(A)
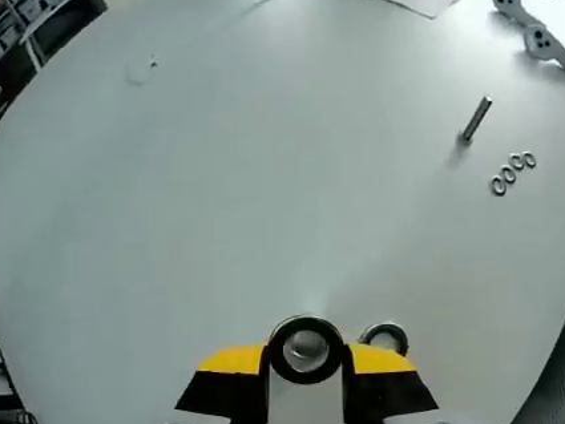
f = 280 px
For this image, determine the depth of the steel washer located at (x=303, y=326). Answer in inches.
4.9 inches
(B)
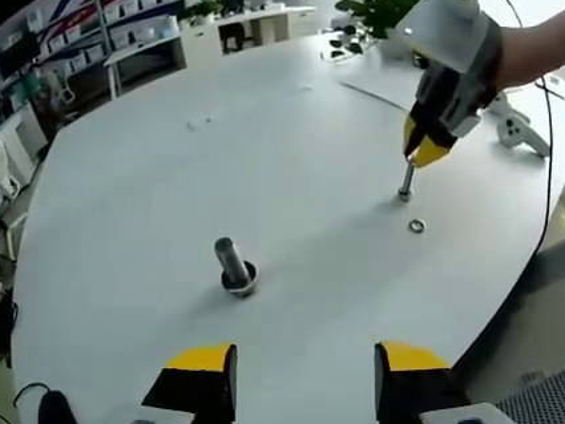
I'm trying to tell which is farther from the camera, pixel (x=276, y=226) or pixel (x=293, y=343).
Pixel (x=276, y=226)
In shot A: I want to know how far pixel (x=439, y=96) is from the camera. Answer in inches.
10.0 inches
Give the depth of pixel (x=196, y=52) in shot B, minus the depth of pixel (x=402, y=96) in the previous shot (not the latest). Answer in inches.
89.2 inches
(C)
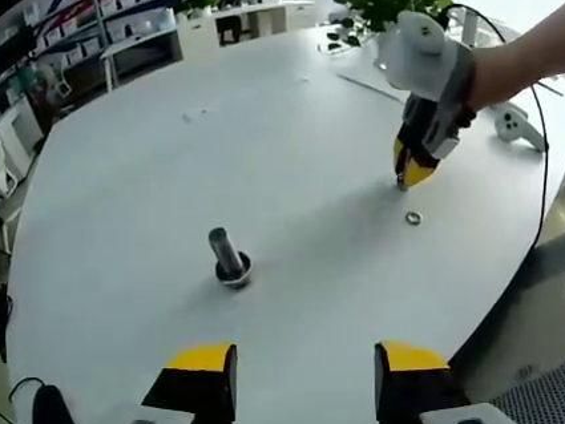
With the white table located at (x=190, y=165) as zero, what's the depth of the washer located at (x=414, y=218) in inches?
-4.7 inches
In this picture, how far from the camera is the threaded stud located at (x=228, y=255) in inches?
9.6 inches
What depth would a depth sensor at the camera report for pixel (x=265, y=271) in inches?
11.2 inches
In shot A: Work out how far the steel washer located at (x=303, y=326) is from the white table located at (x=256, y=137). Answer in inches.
7.4 inches
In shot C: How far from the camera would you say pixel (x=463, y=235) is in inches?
11.1 inches
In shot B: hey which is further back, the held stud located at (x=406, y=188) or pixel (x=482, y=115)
Pixel (x=482, y=115)
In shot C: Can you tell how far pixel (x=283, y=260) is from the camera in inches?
11.4 inches
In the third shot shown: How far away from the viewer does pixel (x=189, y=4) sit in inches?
101.5 inches
